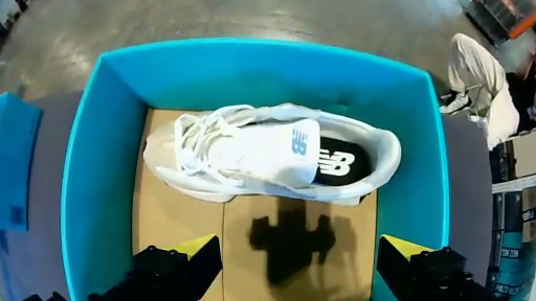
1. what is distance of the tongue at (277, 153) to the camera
Approximately 19.4cm.
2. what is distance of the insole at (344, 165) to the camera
Approximately 25.6cm.
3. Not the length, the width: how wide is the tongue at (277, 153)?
5.3cm
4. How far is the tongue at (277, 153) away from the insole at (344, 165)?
Somewhere around 9.6cm.
